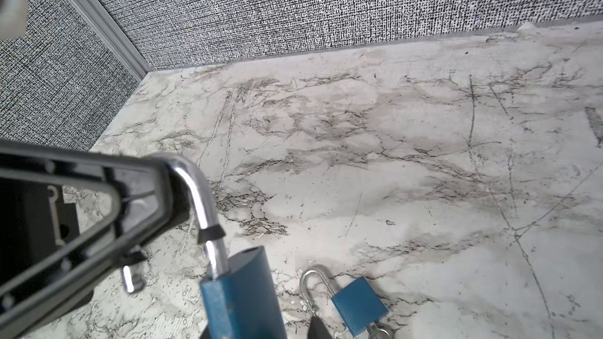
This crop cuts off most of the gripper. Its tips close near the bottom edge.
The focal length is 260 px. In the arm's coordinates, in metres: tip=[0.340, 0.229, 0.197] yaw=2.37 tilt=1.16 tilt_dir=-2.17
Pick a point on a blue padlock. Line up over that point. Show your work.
Blue padlock: pixel (247, 323)
Where the gripper would land: (263, 331)
Error right in the picture ≈ 0.006 m (measured in the arm's xy plane; from this camera angle, the point appears left of the landing spot)
Error up in the picture ≈ -0.001 m
Picture right, in the arm's axes = (cos(yaw), sin(yaw)) = (cos(2.37), sin(2.37)) = (-0.717, 0.697)
Picture up, in the arm's axes = (-sin(yaw), cos(yaw)) = (-0.697, -0.717)
Move = error right × picture right + error up × picture up = 0.006 × (-0.717, 0.697) + (-0.001) × (-0.697, -0.717) = (-0.004, 0.005) m
Target = tip + move = (0.340, 0.229) + (-0.004, 0.005) = (0.336, 0.234) m
Distance to move = √((-0.004)² + 0.005²) = 0.006 m
Lined up before the move (within 0.02 m)? 0.006 < 0.02, so yes
